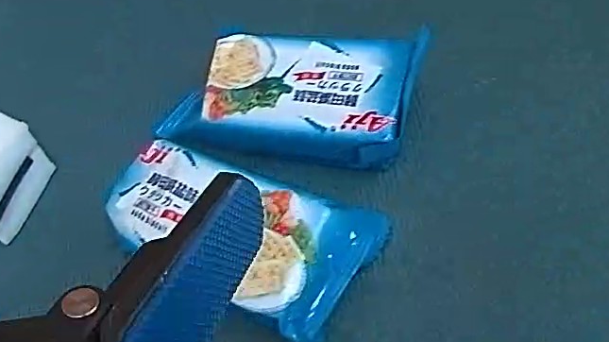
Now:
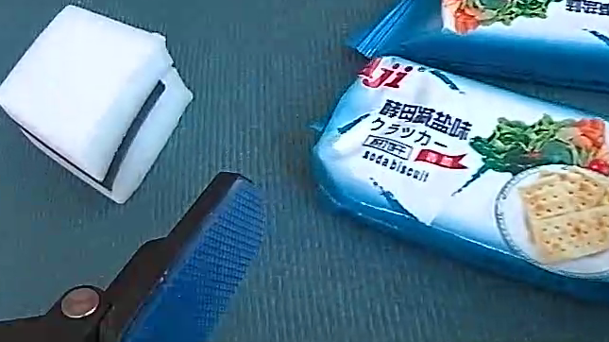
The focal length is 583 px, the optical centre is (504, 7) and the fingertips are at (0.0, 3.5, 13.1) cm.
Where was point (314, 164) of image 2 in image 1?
[107, 218]
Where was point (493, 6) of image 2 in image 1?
[238, 98]
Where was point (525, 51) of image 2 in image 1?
[256, 135]
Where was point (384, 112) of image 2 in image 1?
[150, 182]
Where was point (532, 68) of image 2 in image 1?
[265, 147]
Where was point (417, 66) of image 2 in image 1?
[176, 147]
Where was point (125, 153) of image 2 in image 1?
[3, 210]
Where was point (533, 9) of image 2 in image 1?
[267, 100]
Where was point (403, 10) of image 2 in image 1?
[193, 100]
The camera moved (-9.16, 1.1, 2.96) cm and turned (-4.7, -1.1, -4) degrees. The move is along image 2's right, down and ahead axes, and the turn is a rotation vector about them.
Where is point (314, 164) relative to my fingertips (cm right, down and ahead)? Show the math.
In image 1: (107, 218)
Lens distortion: too large to triangulate
Depth by eye ≈ 13.6 cm
Right of the camera ≈ -4.7 cm
Down from the camera ≈ 3.9 cm
From the fingertips = (right, down, depth) − fingertips = (-4.7, 3.9, 13.6) − (0.0, 3.5, 13.1) = (-4.7, 0.4, 0.5) cm
Would the fingertips close on that exact spot? maybe
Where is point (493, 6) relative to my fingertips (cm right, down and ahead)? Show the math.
In image 1: (238, 98)
Lens distortion: too large to triangulate
Depth by eye ≈ 17.1 cm
Right of the camera = (x − centre x) × depth ÷ focal length = (493 − 504) × 17.1 ÷ 583 = -0.3 cm
Down from the camera = (y − centre y) × depth ÷ focal length = (6 − 7) × 17.1 ÷ 583 = 0.0 cm
From the fingertips = (right, down, depth) − fingertips = (-0.3, 0.0, 17.1) − (0.0, 3.5, 13.1) = (-0.3, -3.5, 4.0) cm
Would the fingertips close on that exact spot? no
